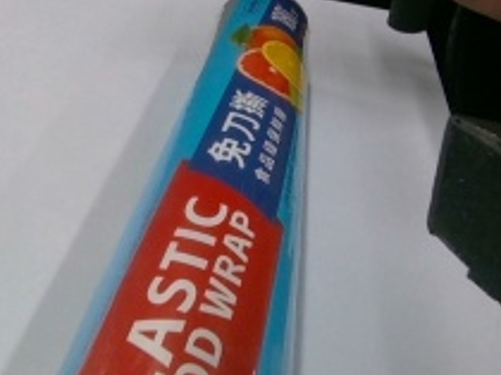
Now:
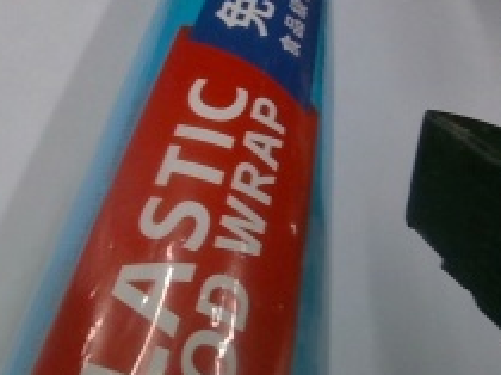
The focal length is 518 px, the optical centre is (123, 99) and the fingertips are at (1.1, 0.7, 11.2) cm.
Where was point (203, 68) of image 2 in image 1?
[197, 189]
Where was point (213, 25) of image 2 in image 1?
[205, 159]
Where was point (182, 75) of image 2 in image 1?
[181, 193]
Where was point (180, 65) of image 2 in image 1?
[179, 186]
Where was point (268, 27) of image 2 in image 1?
[245, 161]
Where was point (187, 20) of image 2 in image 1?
[186, 155]
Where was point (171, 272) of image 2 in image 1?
[168, 325]
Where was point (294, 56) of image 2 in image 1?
[265, 183]
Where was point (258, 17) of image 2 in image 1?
[239, 154]
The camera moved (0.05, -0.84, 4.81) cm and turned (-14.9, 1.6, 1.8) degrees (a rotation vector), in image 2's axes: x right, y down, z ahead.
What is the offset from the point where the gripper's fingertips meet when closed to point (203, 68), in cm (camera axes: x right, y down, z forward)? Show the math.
Same point in image 1: (197, 189)
Lens distortion: small
Corrected for the turn = (197, 189) rotated by (14.9, -1.6, -1.8) degrees = (182, 51)
Parallax in x = 182 - 203 = -21 px
Pixels from centre = 182 - 123 = 59 px
Depth = (focal length * move right - pixels from centre * move ahead) / parallax = (518 * 0.05 - 59 * 4.81) / (-21) = (25.9 - 283.79) / (-21) = -257.89 / (-21) = 12.3 cm
Right of the camera = (x - centre x) * depth / focal length = (203 - 123) * 12.3 / 518 = 1.9 cm
Down from the camera = (y - centre y) * depth / focal length = (68 - 99) * 12.3 / 518 = -0.7 cm
Offset = (right, down, depth) - fingertips = (1.9, -0.7, 12.3) - (1.1, 0.7, 11.2) = (0.8, -1.4, 1.1) cm
Would the fingertips close on that exact spot? maybe
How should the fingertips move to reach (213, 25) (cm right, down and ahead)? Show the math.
Same point in image 1: (205, 159)
Lens distortion: small
Corrected for the turn = (205, 159) rotated by (14.9, -1.6, -1.8) degrees = (190, 21)
Parallax in x = 190 - 213 = -23 px
Pixels from centre = 190 - 123 = 67 px
Depth = (focal length * move right - pixels from centre * move ahead) / parallax = (518 * 0.05 - 67 * 4.81) / (-23) = (25.9 - 322.27) / (-23) = -296.37 / (-23) = 12.9 cm
Right of the camera = (x - centre x) * depth / focal length = (213 - 123) * 12.9 / 518 = 2.2 cm
Down from the camera = (y - centre y) * depth / focal length = (25 - 99) * 12.9 / 518 = -1.8 cm
Offset = (right, down, depth) - fingertips = (2.2, -1.8, 12.9) - (1.1, 0.7, 11.2) = (1.1, -2.5, 1.7) cm
Would the fingertips close on that exact spot? no
